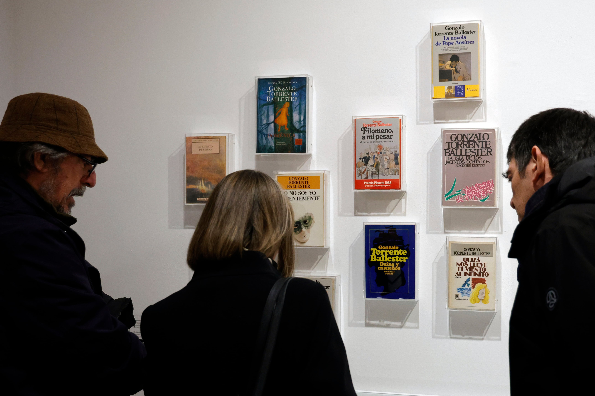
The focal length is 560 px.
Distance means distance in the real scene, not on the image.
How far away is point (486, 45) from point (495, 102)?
238 millimetres

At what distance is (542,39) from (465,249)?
0.89 meters

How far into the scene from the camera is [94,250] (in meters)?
2.70

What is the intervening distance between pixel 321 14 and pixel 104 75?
1078mm

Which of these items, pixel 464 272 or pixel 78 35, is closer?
pixel 464 272

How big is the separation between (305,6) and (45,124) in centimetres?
133

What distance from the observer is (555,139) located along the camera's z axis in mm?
1454

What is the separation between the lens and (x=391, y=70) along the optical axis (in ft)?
7.91

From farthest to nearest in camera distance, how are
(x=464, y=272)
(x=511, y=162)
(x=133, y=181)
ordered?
1. (x=133, y=181)
2. (x=464, y=272)
3. (x=511, y=162)

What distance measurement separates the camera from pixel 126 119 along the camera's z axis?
2.68m

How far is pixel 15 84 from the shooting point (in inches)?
111

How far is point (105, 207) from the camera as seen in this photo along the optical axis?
8.85 feet

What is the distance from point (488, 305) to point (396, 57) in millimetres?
1095

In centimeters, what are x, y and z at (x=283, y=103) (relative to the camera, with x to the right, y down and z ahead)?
(-6, -41, 246)

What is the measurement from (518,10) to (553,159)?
1.10m

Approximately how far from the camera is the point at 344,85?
245 cm

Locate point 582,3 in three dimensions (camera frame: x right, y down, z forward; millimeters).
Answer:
(1125, -767, 2244)

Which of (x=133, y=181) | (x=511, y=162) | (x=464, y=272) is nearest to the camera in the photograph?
(x=511, y=162)

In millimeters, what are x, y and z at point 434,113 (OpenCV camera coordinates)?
(574, -352, 2360)

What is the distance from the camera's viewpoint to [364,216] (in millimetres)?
2420

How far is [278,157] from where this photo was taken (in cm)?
252
